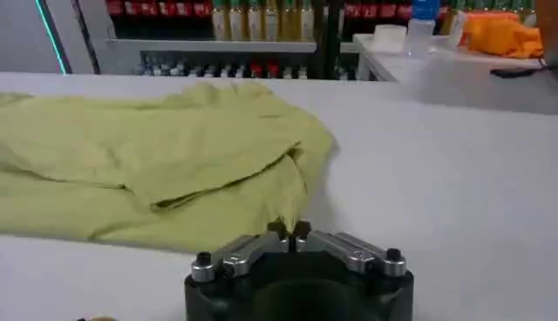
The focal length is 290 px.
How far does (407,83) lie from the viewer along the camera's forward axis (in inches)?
22.10

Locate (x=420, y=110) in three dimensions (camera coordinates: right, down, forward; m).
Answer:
(0.221, -0.085, 0.447)

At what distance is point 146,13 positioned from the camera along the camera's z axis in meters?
1.128

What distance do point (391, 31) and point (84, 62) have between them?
1.894 meters

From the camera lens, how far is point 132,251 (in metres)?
0.223

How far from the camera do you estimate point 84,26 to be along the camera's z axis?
106.7 cm

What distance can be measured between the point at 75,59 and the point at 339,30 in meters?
1.734

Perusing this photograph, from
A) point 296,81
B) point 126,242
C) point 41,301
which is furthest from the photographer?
point 296,81

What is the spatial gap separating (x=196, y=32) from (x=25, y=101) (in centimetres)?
86.9

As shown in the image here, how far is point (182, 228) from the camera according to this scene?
236 millimetres

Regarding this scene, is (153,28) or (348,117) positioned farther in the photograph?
(153,28)

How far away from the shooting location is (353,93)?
1.636 feet

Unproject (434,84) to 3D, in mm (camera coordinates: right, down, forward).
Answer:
(305, -159, 560)

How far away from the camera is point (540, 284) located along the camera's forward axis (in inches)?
7.76

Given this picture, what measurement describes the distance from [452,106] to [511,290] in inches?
13.70

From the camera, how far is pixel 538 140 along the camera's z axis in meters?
0.372

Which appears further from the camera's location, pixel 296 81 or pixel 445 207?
pixel 296 81

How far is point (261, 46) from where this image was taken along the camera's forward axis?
45.88 inches

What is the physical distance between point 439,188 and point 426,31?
600 millimetres

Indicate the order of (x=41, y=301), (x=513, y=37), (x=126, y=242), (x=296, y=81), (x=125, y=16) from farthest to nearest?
(x=125, y=16) > (x=513, y=37) > (x=296, y=81) > (x=126, y=242) > (x=41, y=301)

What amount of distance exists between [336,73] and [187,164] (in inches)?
39.32

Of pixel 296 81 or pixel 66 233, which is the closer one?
pixel 66 233

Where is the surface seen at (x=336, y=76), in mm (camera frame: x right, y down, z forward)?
(232, -364, 1176)
